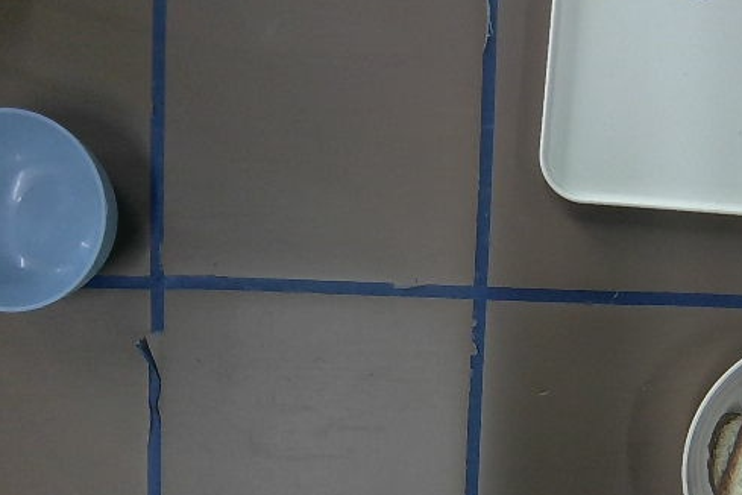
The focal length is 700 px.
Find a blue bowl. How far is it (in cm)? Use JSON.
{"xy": [44, 210], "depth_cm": 51.0}
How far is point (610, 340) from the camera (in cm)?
52.5
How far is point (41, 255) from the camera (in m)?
0.513
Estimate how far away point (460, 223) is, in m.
0.519
